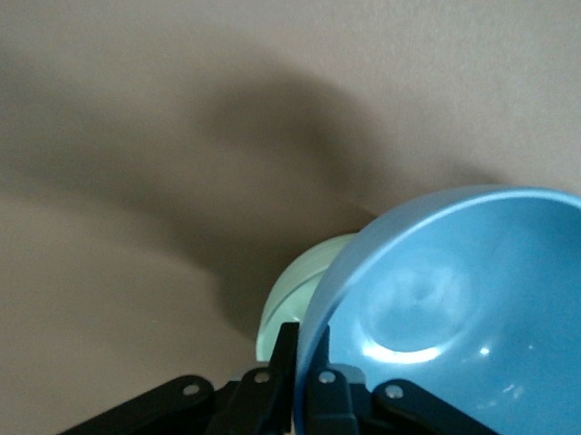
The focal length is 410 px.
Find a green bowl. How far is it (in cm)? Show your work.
Pixel: (297, 297)
Edge pixels: (255, 352), (327, 239)
Apparent span = sqrt((327 - 255)^2 + (352 - 239)^2) = 134 px
Physical span ≈ 7.5 cm
Depth = focal length * physical span / apparent span = 410 * 7.5 / 134 = 22.9 cm
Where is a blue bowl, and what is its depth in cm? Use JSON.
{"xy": [494, 308], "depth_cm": 18.4}
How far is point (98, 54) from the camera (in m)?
0.190
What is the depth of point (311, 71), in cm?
21.4
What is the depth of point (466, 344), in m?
0.190
